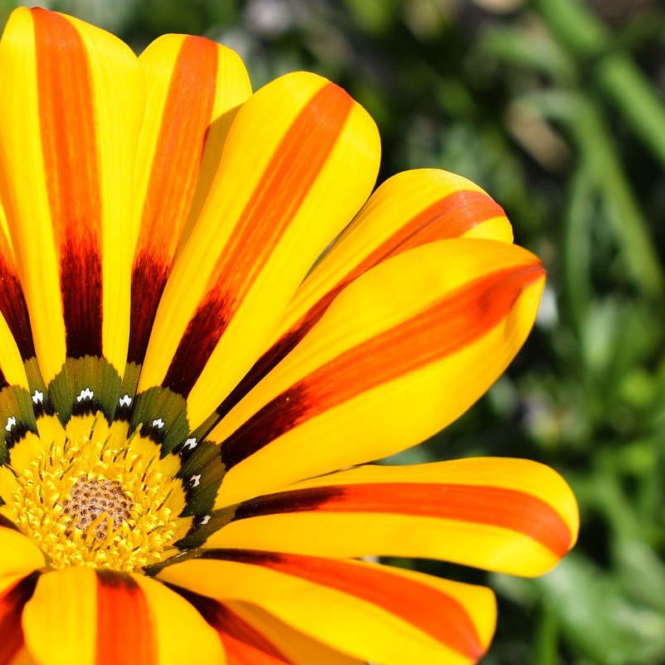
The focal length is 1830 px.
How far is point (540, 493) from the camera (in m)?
0.15
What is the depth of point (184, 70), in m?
0.17
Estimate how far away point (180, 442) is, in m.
0.18
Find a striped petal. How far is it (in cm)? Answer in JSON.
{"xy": [419, 516], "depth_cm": 14.7}
